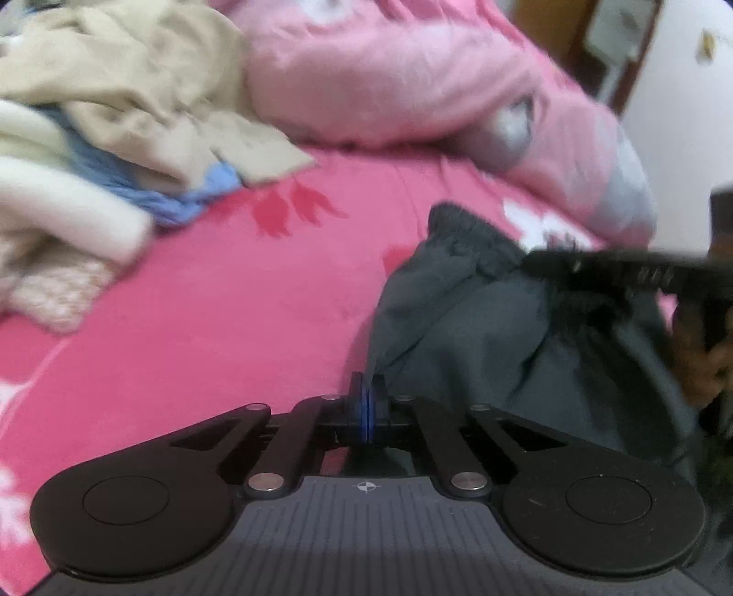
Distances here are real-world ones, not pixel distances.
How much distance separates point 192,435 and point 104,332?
0.149 m

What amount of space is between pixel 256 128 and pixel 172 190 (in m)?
0.219

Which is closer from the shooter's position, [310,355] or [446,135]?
[310,355]

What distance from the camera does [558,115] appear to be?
47.1 cm

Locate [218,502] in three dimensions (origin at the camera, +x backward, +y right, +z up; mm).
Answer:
(-48, -27, -38)

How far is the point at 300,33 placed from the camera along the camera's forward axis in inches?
14.54

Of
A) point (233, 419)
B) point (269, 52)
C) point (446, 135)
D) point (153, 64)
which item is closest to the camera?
point (233, 419)

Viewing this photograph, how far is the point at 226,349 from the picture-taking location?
0.183m

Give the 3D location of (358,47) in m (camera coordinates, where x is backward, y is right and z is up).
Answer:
(-0.364, -0.010, 0.330)

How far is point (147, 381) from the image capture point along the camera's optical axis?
0.494 ft

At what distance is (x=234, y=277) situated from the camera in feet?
0.754

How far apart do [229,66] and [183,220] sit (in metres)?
0.271

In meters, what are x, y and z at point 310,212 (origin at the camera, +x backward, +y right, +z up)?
(-0.319, -0.055, 0.078)

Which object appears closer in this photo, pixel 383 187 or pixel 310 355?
pixel 310 355

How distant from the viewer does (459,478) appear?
5.7cm

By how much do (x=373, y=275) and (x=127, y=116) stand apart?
0.245 m

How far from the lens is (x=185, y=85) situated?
29.2 cm

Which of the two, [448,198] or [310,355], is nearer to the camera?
[310,355]

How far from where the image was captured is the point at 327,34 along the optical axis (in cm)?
38.6

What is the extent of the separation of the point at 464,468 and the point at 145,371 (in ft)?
0.563

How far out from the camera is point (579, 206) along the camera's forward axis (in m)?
0.511

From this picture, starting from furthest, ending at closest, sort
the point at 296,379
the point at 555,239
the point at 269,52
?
the point at 555,239 > the point at 269,52 > the point at 296,379

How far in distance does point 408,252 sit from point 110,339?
254 mm
